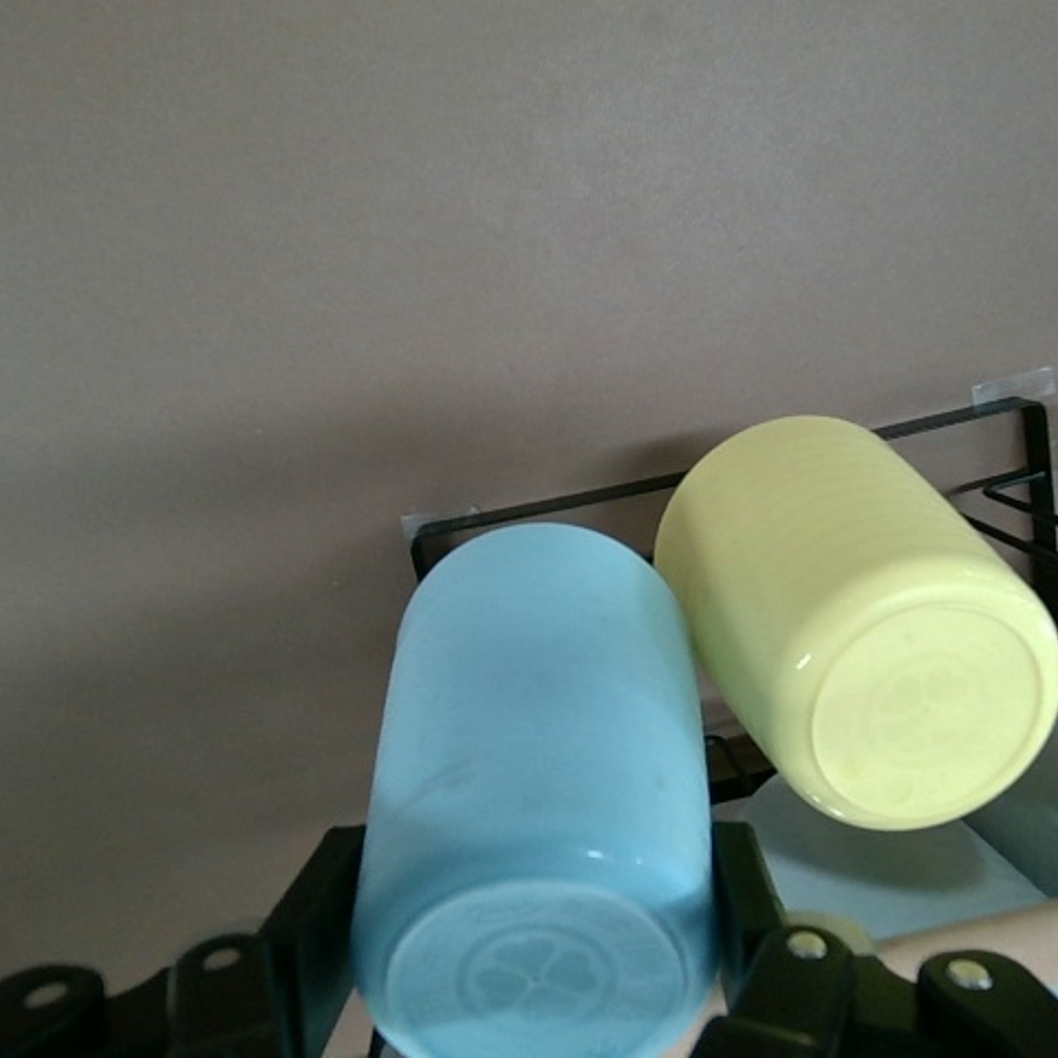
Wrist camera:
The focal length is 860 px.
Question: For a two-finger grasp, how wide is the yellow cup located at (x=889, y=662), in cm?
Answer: About 5.9 cm.

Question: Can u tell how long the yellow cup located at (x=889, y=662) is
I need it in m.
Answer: around 0.101 m

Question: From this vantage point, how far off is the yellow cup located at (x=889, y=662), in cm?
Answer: About 14.9 cm from the camera.

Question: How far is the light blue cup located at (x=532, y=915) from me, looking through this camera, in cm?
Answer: I'd estimate 11.8 cm.

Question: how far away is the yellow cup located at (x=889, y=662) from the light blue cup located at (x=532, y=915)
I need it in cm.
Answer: Just about 7.4 cm.

